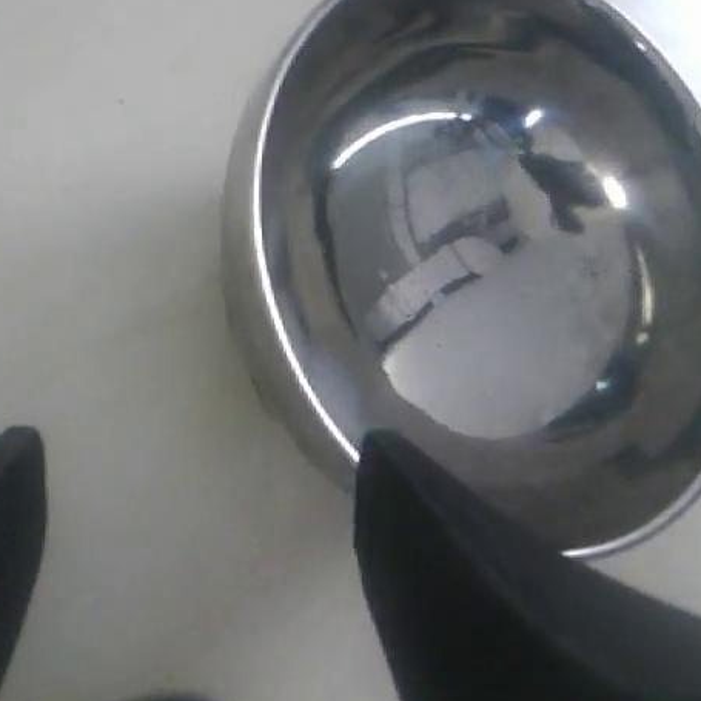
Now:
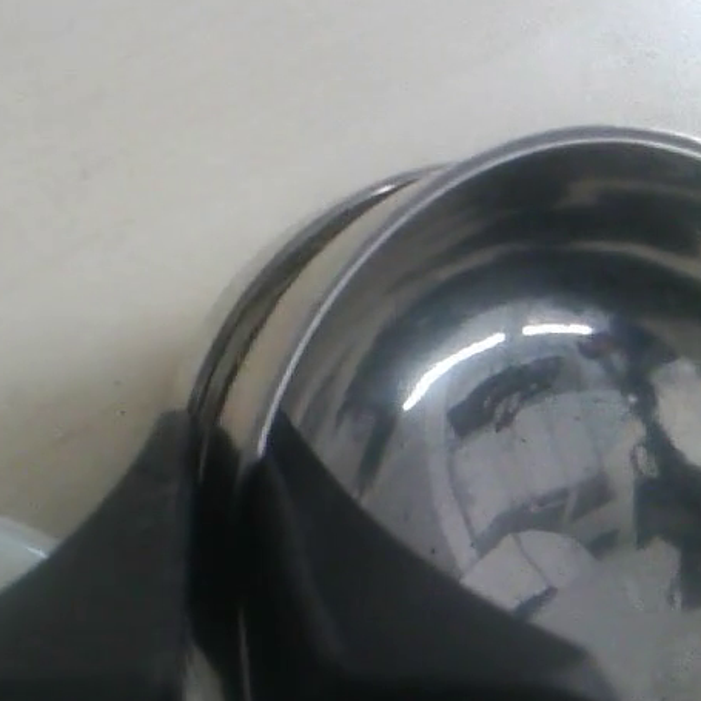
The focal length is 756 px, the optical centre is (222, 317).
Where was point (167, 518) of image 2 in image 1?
on the gripper
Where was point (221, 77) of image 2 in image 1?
out of view
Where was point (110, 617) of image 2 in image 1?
on the gripper
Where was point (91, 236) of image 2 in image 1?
out of view
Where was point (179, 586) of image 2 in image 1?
on the gripper
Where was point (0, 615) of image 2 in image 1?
on the gripper
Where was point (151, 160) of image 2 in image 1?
out of view
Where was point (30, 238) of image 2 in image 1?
out of view
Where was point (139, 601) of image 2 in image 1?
on the gripper
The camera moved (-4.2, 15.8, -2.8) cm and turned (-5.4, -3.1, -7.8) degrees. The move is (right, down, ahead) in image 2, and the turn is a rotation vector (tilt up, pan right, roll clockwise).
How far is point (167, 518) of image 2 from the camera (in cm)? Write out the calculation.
Same point in image 1: it moves with the camera, so can't triangulate
Estimated depth ≈ 8.5 cm
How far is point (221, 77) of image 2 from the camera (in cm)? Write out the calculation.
Same point in image 1: out of view, so can't triangulate
Estimated depth ≈ 20.8 cm
